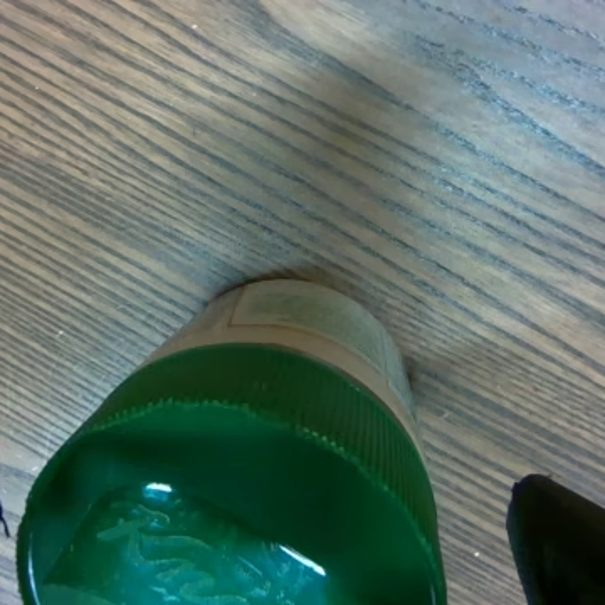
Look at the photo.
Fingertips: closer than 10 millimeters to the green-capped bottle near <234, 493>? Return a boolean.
false
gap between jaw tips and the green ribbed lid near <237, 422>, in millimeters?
roughly 29 millimeters
